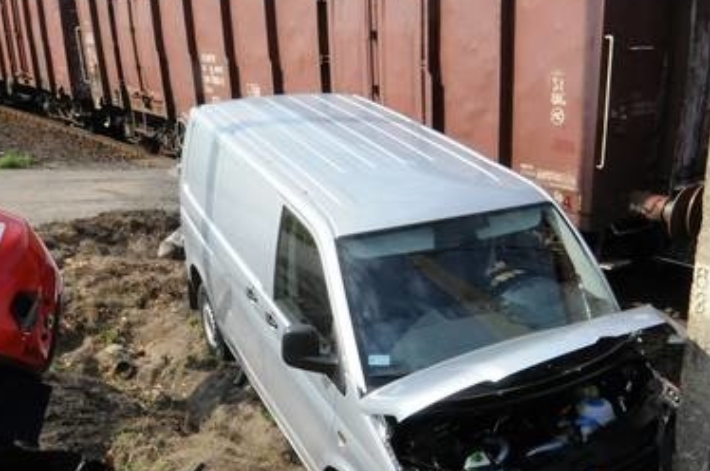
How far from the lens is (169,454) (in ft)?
16.4

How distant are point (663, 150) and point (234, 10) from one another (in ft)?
23.2

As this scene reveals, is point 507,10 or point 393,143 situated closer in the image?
point 393,143

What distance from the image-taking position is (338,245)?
4233mm

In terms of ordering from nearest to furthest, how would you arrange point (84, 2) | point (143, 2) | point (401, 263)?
point (401, 263), point (143, 2), point (84, 2)

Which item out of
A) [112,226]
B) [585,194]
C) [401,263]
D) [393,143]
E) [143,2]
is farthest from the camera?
[143,2]

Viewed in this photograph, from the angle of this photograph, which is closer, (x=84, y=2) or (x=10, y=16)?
(x=84, y=2)

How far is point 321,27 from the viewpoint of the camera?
32.0 feet

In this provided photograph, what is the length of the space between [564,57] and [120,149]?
13.5 m

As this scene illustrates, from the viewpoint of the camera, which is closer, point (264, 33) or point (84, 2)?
point (264, 33)

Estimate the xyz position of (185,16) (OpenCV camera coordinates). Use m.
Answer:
(-2.56, -3.37, 13.30)

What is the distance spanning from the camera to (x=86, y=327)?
7.36 meters

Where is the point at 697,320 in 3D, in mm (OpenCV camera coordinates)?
(1622, 396, 3636)

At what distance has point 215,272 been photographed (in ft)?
20.4

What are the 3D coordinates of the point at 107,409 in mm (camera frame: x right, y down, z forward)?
(-1650, 1186, 5655)

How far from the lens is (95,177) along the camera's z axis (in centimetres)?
1446

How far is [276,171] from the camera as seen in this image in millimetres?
5158

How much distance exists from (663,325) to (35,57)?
794 inches

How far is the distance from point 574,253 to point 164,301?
4.67m

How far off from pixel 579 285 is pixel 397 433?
145cm

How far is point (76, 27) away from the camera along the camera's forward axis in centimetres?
1891

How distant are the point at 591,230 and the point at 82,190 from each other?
29.1ft

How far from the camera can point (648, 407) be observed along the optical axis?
13.2ft
